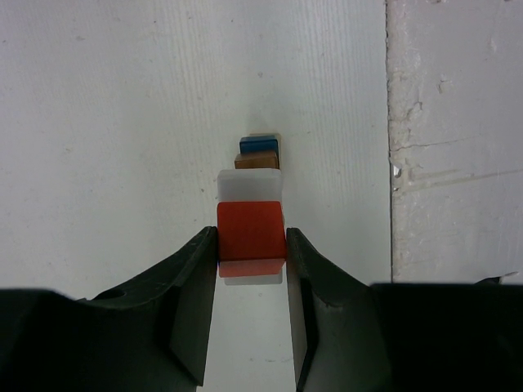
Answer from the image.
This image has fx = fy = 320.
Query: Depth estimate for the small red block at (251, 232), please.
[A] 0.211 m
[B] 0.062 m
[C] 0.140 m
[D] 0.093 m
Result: C
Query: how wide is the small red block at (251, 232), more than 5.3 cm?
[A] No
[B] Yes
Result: A
